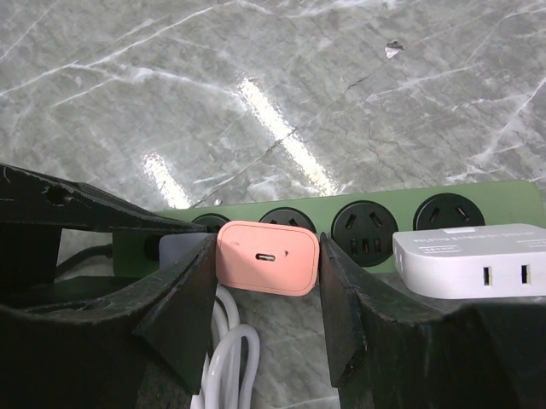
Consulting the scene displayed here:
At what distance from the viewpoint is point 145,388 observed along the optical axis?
72 mm

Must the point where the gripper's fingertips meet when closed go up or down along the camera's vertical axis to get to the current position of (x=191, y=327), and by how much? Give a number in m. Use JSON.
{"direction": "down", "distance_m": 0.019}

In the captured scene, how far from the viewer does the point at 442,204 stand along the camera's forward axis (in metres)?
0.180

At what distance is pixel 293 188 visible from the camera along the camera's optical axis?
22.7 cm

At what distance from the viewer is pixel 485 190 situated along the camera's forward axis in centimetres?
18.5

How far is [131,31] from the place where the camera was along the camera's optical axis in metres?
0.267

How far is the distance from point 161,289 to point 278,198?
147mm

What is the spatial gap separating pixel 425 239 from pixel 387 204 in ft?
0.124

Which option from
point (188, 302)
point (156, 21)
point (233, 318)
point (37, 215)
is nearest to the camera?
point (188, 302)

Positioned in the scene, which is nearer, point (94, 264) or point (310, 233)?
point (310, 233)

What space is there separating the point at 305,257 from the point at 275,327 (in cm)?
10.5

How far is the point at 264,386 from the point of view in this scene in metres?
0.213

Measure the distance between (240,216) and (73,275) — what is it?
0.463 ft

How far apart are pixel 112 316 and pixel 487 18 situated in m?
0.275

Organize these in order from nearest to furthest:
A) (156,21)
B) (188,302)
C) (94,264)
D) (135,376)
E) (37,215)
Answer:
1. (135,376)
2. (188,302)
3. (37,215)
4. (94,264)
5. (156,21)

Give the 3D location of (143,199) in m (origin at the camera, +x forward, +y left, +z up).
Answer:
(0.244, 0.099, 0.002)

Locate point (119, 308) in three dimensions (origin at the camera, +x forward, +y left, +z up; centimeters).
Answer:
(7.1, 3.4, -2.3)

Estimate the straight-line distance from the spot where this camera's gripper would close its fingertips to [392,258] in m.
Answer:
0.074

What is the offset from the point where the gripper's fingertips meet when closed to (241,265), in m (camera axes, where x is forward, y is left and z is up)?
(-0.013, 0.010, -0.007)

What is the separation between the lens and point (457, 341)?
0.116 feet

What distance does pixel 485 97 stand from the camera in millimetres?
215

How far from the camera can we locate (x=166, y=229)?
17.2 cm

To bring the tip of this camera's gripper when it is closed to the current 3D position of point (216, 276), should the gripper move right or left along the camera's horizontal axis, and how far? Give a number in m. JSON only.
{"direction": "left", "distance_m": 0.020}

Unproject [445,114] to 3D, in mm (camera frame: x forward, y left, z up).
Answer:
(217, -109, 58)

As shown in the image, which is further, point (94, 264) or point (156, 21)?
point (156, 21)

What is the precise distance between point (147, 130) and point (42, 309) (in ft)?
0.516
